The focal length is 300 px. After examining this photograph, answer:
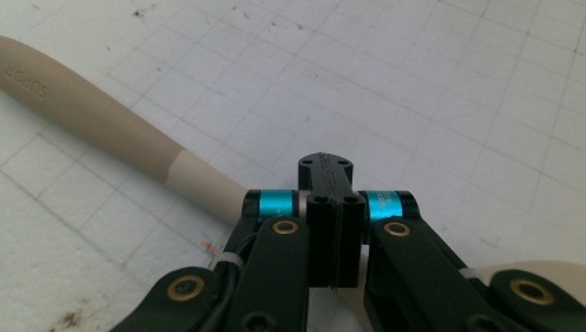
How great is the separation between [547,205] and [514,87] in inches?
2.31

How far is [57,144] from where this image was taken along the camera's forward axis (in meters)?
0.128

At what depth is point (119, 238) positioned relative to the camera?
111mm

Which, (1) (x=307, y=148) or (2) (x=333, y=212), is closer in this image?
(2) (x=333, y=212)

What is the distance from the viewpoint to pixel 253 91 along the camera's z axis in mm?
140

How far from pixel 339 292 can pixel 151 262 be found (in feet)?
0.221

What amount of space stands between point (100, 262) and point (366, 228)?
0.095m

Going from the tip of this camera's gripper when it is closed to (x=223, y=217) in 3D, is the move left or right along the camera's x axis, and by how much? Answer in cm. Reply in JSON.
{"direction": "left", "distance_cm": 3.5}

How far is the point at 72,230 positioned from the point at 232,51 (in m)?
0.105

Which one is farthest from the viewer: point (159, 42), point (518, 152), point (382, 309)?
point (159, 42)

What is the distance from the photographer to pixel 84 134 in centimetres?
12.4

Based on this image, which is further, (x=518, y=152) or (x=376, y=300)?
(x=518, y=152)

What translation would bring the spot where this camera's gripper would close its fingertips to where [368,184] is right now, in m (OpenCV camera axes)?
(0.021, 0.000, 0.007)

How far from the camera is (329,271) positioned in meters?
0.077

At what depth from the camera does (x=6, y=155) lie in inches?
4.93

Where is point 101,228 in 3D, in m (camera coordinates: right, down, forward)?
(-0.072, 0.024, 0.112)

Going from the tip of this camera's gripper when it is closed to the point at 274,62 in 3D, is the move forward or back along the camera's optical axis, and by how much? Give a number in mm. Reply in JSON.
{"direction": "forward", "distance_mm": 34}

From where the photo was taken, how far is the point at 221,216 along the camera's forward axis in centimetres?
10.7

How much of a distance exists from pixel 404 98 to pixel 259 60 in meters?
0.072

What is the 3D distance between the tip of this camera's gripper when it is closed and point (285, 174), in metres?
0.016

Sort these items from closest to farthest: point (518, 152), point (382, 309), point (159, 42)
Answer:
point (382, 309) < point (518, 152) < point (159, 42)

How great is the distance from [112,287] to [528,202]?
6.27 inches

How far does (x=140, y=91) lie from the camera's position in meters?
0.140

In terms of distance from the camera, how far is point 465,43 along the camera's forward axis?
0.154 metres

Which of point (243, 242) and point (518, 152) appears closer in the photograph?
point (243, 242)

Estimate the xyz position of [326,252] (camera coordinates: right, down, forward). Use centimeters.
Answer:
(0.9, 2.2, 7.6)

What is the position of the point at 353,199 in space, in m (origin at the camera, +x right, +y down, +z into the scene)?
(0.015, 0.009, 0.077)
